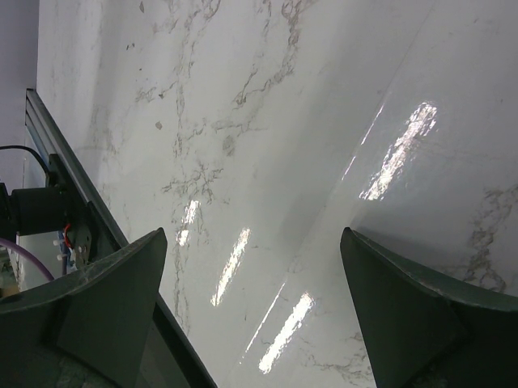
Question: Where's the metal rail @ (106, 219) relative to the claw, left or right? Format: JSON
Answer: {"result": "left"}

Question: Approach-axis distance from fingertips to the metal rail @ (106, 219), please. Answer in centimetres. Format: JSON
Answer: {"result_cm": 14.3}

